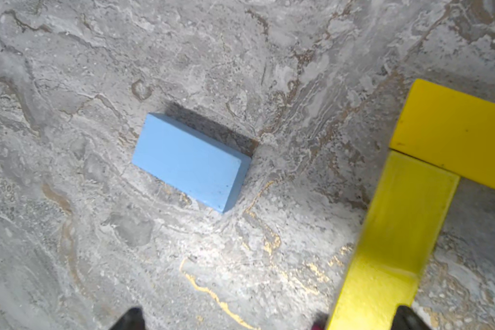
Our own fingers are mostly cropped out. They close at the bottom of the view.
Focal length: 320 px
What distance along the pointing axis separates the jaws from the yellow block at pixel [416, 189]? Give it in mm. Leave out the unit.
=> 55
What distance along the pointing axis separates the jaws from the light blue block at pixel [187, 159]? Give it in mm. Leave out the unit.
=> 85
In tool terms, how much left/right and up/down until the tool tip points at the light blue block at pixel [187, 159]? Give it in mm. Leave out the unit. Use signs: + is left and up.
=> [45, 5]
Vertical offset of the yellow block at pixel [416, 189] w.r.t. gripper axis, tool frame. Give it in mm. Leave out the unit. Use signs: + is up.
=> 8
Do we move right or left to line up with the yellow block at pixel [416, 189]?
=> right
